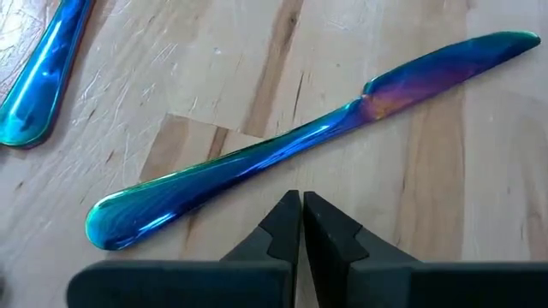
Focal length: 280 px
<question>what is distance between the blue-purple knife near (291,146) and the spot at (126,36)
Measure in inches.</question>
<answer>About 4 inches.</answer>
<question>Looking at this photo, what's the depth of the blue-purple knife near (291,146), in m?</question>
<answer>Depth: 0.12 metres.</answer>
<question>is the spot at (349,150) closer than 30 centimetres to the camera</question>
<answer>Yes</answer>
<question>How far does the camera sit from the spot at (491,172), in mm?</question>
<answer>Roughly 123 millimetres.</answer>
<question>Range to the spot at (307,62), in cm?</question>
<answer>It's roughly 14 centimetres from the lens.</answer>
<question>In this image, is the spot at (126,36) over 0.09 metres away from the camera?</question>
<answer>Yes</answer>
